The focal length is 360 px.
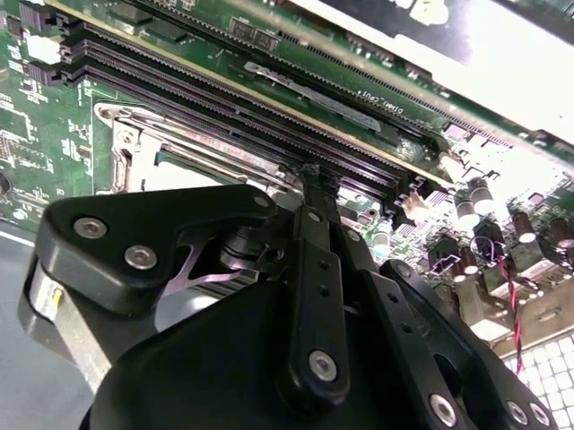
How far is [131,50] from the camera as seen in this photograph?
0.432 feet

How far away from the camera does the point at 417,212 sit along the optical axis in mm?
139

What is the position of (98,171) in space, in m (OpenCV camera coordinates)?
(-0.094, -0.021, 0.179)

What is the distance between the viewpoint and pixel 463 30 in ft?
0.156

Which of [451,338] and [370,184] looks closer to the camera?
[451,338]

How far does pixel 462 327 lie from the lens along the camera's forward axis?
0.329ft

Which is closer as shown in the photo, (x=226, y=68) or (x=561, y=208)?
(x=226, y=68)

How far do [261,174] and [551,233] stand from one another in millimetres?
129

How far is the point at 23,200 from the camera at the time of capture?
206mm

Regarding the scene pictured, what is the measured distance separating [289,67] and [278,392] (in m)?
0.104

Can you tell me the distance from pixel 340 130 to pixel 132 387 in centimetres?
8.2

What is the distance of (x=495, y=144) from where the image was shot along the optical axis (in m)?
0.132

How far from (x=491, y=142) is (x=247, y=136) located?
9.3cm

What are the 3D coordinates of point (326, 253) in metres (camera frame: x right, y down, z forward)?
(0.011, 0.011, 0.095)

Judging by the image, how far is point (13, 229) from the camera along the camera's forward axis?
0.225m

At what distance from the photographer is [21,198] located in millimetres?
205

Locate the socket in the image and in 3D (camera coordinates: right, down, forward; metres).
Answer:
[148, 143], at (-0.059, -0.030, 0.153)

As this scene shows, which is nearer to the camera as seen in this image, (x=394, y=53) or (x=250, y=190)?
(x=394, y=53)
